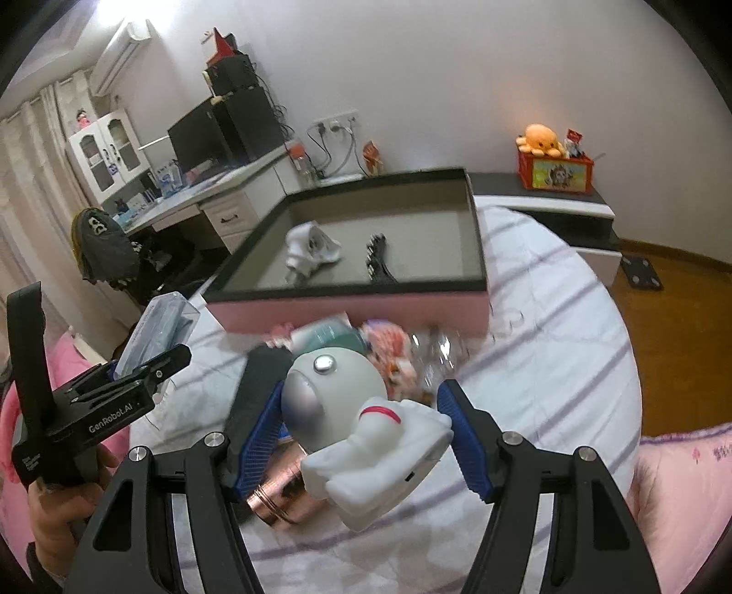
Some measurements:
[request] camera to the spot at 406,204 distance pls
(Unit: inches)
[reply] Close to 14.8 in.
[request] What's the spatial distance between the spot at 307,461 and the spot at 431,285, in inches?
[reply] They're about 5.7 in apart.
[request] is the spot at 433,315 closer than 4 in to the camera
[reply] nope
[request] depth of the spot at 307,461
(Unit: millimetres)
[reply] The camera is 78 mm from the spot at 307,461.
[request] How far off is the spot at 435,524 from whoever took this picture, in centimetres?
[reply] About 12.7 cm from the camera.
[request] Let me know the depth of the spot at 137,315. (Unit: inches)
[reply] About 76.7 in from the camera.
